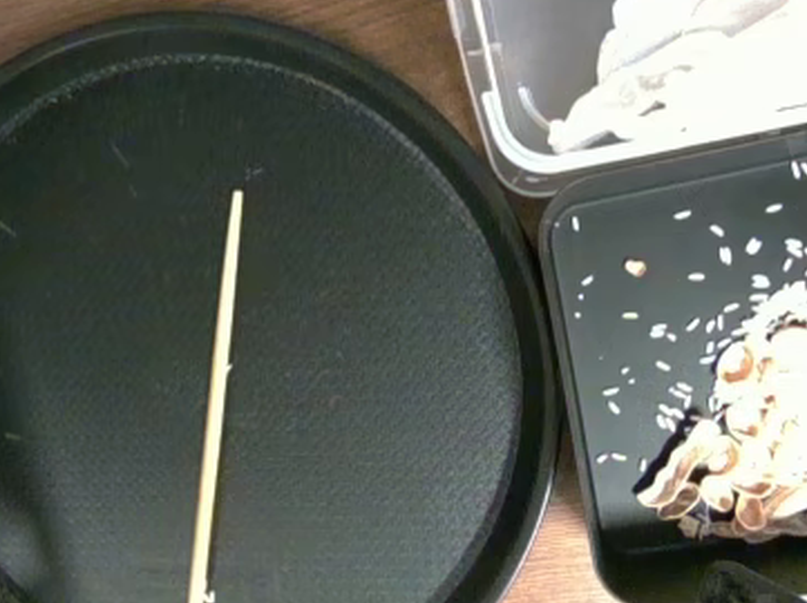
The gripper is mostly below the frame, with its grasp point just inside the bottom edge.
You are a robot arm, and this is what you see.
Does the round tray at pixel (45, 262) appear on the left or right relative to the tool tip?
Left.

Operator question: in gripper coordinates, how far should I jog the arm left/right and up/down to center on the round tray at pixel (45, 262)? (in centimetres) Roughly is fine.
16 centimetres to the left / 5 centimetres down.

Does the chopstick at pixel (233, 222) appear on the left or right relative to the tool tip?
Left.

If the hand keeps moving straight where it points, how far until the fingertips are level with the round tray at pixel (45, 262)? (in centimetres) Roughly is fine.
28 centimetres.

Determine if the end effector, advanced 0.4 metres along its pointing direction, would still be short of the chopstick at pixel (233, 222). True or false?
False.

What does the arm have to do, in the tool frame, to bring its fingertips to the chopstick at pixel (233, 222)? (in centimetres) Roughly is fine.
6 centimetres to the left / 3 centimetres down / 27 centimetres forward.

